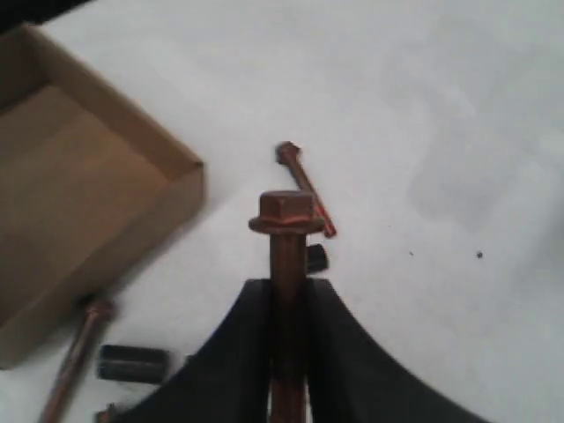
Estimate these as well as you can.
nearer the camera, the bolt located at (284, 214) or the cardboard box located at (183, 193)	bolt
farther object (the spot at pixel (255, 310) | the spot at pixel (389, 304))	spot at pixel (389, 304)
the spot at pixel (184, 178) distance from viewpoint (cm)	24
Euclidean the bolt located at (284, 214)–the cardboard box located at (183, 193) (cm)	16
